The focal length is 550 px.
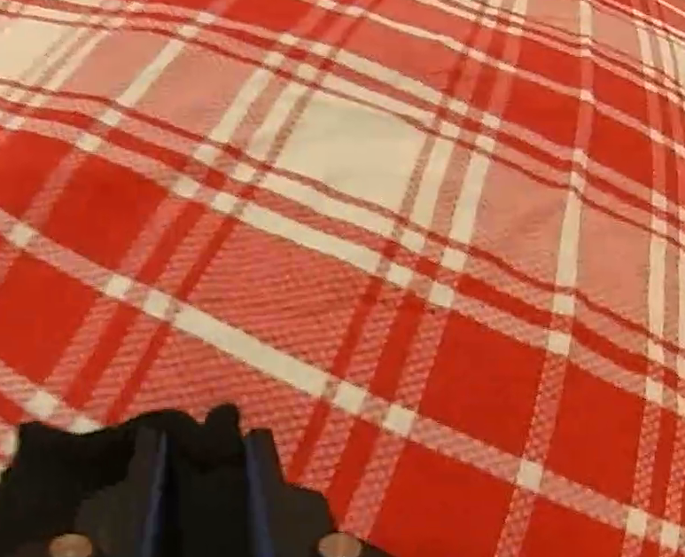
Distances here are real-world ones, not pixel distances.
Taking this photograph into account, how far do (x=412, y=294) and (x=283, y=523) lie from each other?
0.280 feet

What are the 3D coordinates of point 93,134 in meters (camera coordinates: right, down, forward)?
(-0.085, -0.052, 0.172)

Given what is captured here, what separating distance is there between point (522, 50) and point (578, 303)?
13.1 centimetres

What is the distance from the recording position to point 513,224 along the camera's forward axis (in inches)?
6.88

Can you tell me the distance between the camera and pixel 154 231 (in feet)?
0.512

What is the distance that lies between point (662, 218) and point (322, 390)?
15.0cm

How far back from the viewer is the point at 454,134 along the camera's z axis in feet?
0.633

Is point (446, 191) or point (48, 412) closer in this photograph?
point (48, 412)

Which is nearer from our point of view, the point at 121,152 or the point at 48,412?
the point at 48,412

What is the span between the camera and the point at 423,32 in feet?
0.739

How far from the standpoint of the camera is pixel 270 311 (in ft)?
0.486

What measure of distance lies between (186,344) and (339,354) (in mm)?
41

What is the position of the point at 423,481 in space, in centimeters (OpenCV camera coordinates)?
(2.2, 4.9, 12.9)

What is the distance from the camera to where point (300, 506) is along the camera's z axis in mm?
91

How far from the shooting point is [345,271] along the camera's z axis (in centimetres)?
15.8

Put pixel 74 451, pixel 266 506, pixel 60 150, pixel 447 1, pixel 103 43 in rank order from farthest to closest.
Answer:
1. pixel 447 1
2. pixel 103 43
3. pixel 60 150
4. pixel 74 451
5. pixel 266 506

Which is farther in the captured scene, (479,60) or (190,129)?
(479,60)

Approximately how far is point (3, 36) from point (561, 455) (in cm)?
27.9

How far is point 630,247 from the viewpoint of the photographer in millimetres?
177

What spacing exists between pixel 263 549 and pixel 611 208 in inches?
6.67

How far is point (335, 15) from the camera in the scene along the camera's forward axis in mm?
224

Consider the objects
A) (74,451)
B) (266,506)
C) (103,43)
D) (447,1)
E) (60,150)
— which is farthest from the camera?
(447,1)

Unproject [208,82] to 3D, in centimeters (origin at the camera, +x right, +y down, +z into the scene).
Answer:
(-4.7, -7.4, 19.1)
